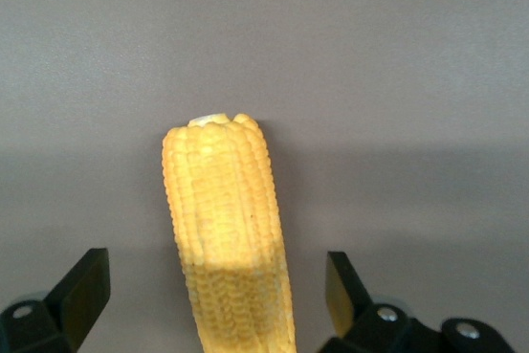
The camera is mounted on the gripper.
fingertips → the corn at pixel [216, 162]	44 millimeters.
